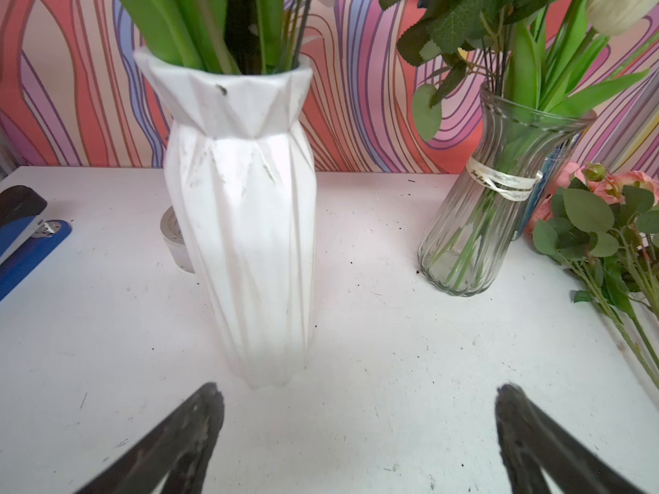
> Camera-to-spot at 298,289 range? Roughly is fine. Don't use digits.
eighteen centimetres
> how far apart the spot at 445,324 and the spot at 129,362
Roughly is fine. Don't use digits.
thirty-two centimetres
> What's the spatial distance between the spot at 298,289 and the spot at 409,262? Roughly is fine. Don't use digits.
twenty-four centimetres
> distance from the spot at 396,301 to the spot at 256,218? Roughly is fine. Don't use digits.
twenty-four centimetres
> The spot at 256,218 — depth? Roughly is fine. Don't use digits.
fourteen centimetres
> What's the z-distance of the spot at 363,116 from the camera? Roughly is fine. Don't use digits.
fifty-two centimetres
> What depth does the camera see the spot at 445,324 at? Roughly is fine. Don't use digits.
thirty-one centimetres
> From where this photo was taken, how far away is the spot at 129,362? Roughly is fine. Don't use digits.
twenty-seven centimetres
